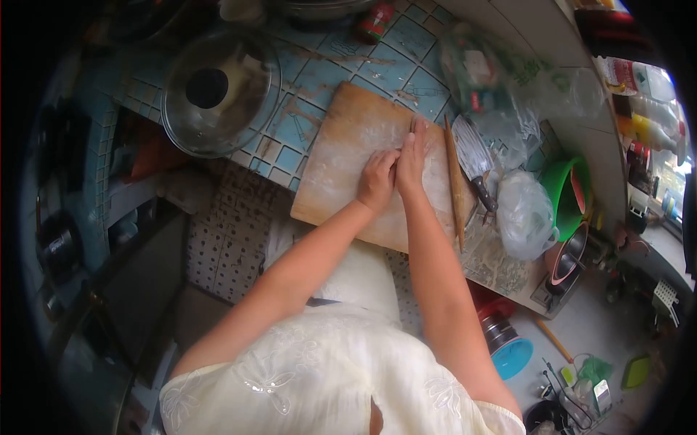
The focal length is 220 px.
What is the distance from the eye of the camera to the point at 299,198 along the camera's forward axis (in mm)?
443

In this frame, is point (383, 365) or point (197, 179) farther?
point (197, 179)

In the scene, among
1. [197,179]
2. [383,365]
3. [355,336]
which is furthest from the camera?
[197,179]

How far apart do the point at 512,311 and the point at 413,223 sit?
4.781 ft

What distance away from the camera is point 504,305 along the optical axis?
124.1 cm

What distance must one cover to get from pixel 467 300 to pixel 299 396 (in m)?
0.271

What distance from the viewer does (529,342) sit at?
108.6cm

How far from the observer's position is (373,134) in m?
0.411

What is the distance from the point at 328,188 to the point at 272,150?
0.145m

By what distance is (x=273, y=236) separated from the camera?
25.74 inches

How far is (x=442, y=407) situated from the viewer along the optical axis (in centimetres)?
15.8

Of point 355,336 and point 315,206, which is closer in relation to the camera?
point 355,336

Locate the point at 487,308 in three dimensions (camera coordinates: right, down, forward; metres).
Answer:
(0.854, 0.564, 1.260)

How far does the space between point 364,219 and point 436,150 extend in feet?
0.732

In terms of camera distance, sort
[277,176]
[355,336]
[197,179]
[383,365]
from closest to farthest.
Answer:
[383,365] → [355,336] → [277,176] → [197,179]

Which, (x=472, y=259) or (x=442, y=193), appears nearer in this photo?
(x=442, y=193)

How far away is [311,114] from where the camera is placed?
39.9 centimetres

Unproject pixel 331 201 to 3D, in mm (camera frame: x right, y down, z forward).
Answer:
(-61, -48, 452)

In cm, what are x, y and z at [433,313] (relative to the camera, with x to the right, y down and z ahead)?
(10.7, 13.2, 30.2)

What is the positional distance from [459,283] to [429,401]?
192 mm

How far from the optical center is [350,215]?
381 millimetres

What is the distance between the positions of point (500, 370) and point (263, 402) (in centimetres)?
168.1

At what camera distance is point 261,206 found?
3.977ft
